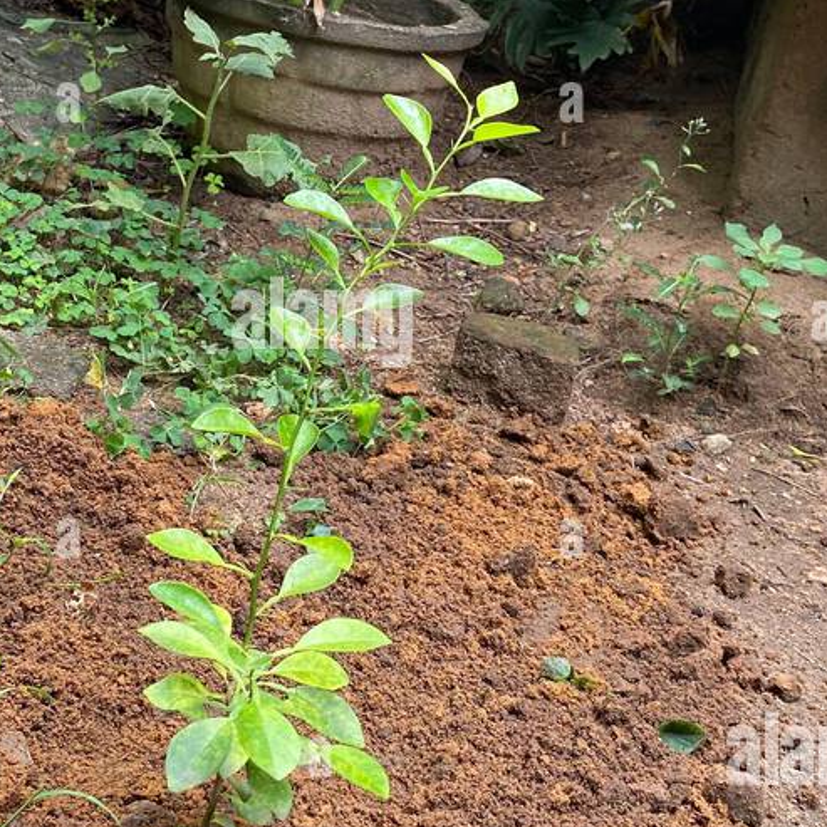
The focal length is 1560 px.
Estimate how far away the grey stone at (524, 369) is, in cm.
277.7
